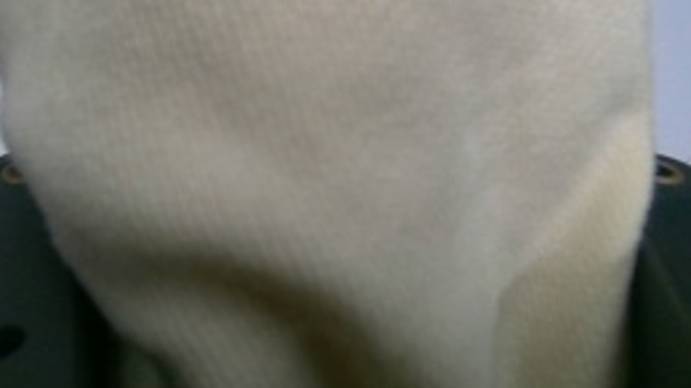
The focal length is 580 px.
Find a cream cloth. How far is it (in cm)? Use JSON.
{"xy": [306, 102], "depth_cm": 5.4}
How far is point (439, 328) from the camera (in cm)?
6.0
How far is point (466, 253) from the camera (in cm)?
6.1
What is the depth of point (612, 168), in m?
0.064
